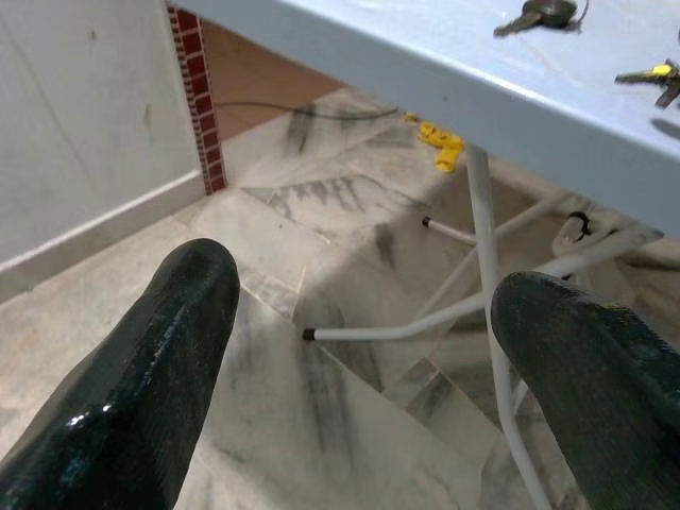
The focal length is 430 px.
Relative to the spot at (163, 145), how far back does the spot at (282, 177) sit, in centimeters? 25.8
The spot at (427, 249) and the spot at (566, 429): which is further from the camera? spot at (427, 249)
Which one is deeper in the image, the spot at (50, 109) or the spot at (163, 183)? spot at (163, 183)
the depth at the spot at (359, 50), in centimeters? 28.3
